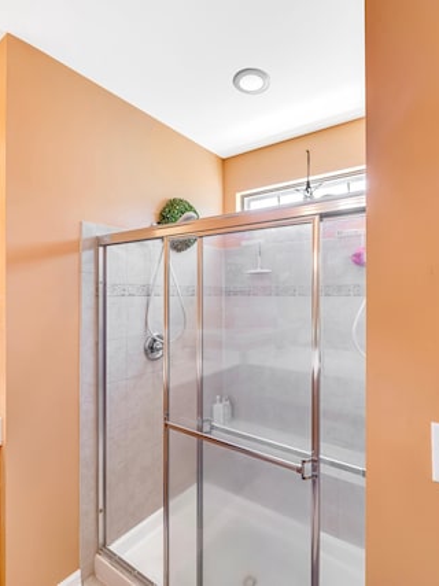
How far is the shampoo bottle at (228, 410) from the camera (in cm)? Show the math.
Endpoints: (226, 396), (229, 423)
True size ≈ 16.4 cm
Apparent size = √((229 - 226)² + (423 - 396)²) = 27 px
Focal length ≈ 310 px
Depth = focal length × true size / apparent size = 310 × 16.4 / 27 = 188.3 cm
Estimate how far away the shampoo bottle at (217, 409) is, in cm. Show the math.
Endpoints: (216, 395), (219, 424)
True size ≈ 16.8 cm
Apparent size = √((219 - 216)² + (424 - 395)²) = 29 px
Depth = focal length × true size / apparent size = 310 × 16.8 / 29 = 179.6 cm
